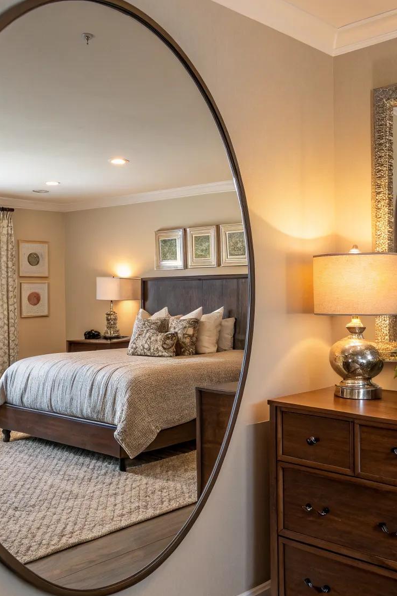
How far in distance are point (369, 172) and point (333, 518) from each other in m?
1.49

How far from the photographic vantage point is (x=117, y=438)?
6.74ft

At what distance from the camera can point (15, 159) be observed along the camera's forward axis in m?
1.88

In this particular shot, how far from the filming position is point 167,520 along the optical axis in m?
2.25

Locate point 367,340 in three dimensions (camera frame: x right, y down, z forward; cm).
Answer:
(74, 19, 284)

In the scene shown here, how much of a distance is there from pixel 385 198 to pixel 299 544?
1.49 m

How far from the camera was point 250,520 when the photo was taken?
2655mm

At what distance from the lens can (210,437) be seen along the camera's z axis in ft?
7.90

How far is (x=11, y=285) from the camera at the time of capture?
1.88 metres

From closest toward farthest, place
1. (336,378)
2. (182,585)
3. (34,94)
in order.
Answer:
1. (34,94)
2. (182,585)
3. (336,378)

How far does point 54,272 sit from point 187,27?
3.51ft

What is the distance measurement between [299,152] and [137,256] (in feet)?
3.40

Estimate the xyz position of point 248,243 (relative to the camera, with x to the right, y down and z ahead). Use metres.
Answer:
(0.20, -0.21, 2.54)

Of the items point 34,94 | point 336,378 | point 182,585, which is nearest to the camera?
point 34,94

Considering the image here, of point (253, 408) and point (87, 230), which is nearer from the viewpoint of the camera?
point (87, 230)

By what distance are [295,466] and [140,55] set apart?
5.20 ft

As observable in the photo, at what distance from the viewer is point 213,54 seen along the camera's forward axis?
2.49 meters

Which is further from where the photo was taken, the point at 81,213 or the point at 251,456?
the point at 251,456

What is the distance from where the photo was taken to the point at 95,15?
6.78ft

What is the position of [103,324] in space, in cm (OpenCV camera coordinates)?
(-30, 9, 207)

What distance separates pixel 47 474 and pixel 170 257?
0.84 m

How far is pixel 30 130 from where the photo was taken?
192 centimetres

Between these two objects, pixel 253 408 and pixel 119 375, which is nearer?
pixel 119 375
